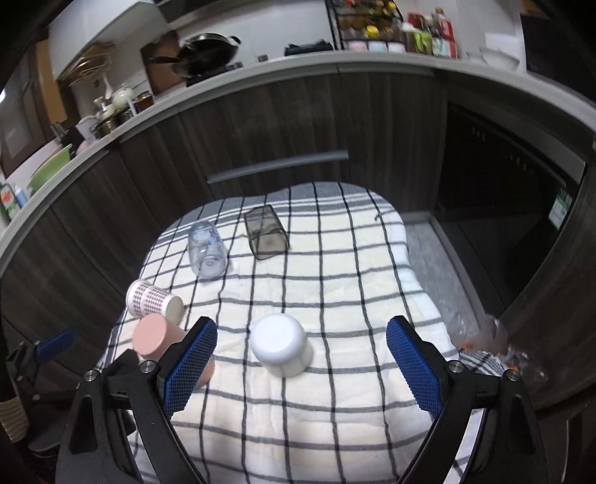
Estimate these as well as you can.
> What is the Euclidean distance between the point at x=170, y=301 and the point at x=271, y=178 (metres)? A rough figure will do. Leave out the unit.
0.69
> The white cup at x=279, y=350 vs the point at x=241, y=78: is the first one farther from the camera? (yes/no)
No
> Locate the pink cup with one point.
x=153, y=341
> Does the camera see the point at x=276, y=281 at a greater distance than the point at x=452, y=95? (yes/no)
No
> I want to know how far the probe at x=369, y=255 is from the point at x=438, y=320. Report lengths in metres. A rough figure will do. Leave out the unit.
Can't see any probe
